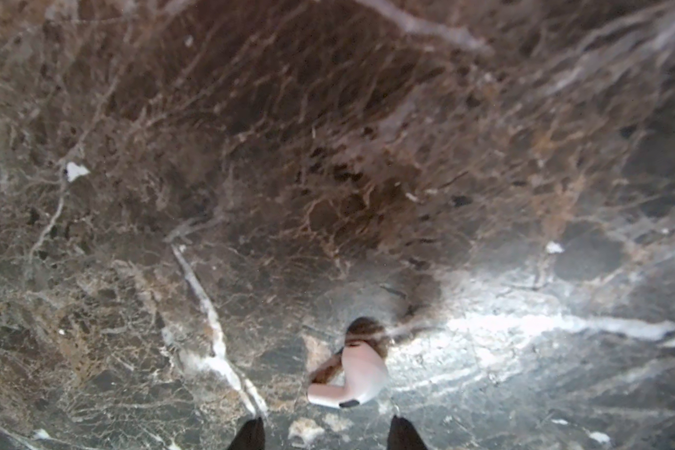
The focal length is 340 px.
Is the earbud near [359, 371] left or right of the gripper, and by how much? Measure in centimetres. Just the number. Use signs: + is right.
=> +1.3
Tool tip moves 3 cm along its heading. Still short of the earbud near [359, 371] afterwards? Yes or no?
=> no
